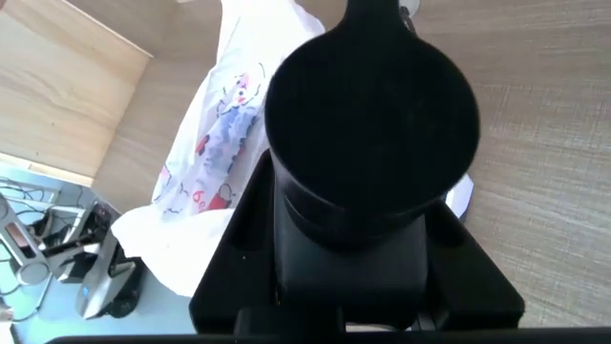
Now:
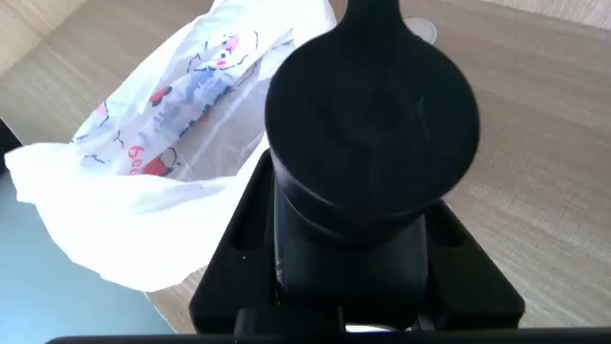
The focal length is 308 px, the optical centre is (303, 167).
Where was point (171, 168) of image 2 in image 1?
[229, 200]
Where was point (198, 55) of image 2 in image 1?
[221, 101]
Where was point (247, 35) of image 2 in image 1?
[254, 69]
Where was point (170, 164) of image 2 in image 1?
[228, 197]
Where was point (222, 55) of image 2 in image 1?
[240, 93]
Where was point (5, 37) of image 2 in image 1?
[92, 140]
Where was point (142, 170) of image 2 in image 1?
[207, 209]
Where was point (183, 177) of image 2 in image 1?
hidden
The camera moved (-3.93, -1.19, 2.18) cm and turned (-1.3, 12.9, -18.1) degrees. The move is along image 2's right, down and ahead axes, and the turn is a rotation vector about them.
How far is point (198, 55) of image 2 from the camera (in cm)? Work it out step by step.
Same point in image 1: (221, 101)
Lens distortion: small
Without the rotation = (221, 101) rotated by (1.3, -12.9, 18.1) degrees = (170, 52)
Disparity in x = 170 - 198 = -28 px
Pixels from centre = 170 - 303 = -133 px
Depth = (focal length · move right - pixels from centre · move ahead) / disparity = (308 · (-3.93) - (-133) · 2.18) / (-28) = (-1210.44 - (-289.94)) / (-28) = -920.5 / (-28) = 32.9 cm
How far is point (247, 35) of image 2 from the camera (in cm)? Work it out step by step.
Same point in image 1: (254, 69)
Lens distortion: small
Without the rotation = (254, 69) rotated by (1.3, -12.9, 18.1) degrees = (217, 34)
Disparity in x = 217 - 247 = -30 px
Pixels from centre = 217 - 303 = -86 px
Depth = (focal length · move right - pixels from centre · move ahead) / disparity = (308 · (-3.93) - (-86) · 2.18) / (-30) = (-1210.44 - (-187.48)) / (-30) = -1022.96 / (-30) = 34.1 cm
